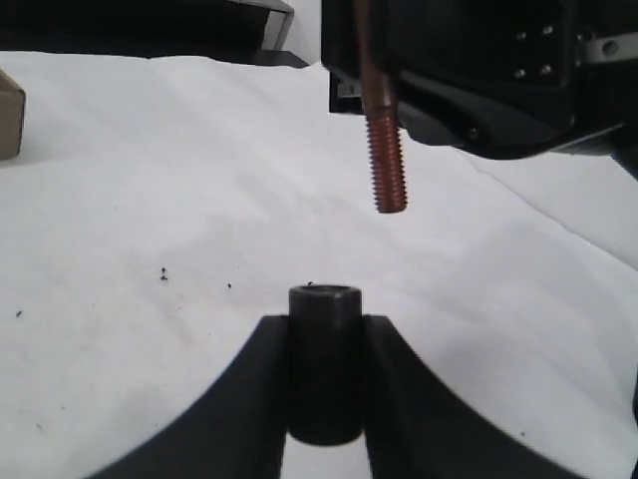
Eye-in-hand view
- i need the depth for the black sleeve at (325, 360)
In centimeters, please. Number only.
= 10
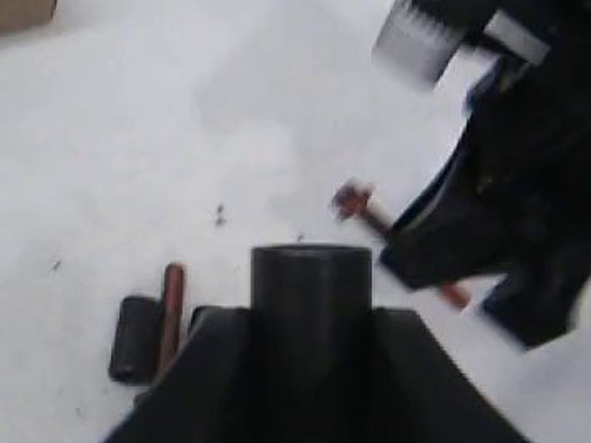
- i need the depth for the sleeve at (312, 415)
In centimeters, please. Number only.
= 10
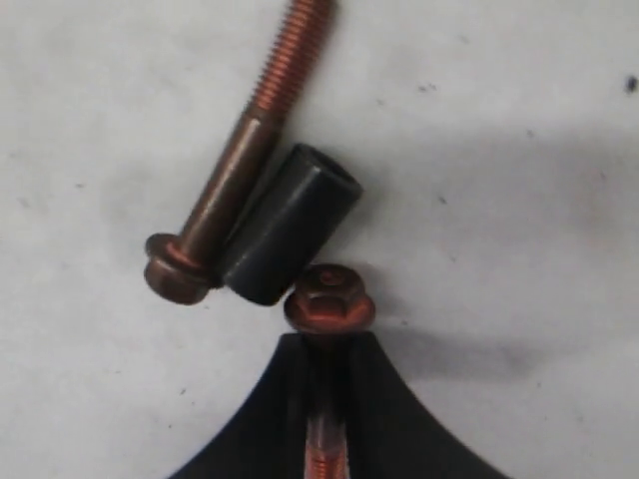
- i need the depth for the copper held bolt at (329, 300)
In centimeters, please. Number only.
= 10
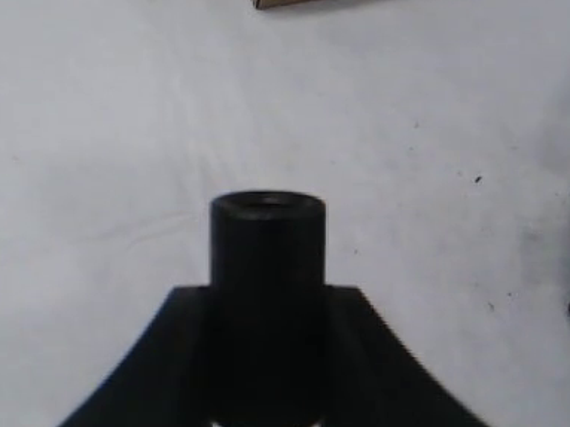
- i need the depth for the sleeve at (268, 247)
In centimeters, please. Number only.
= 11
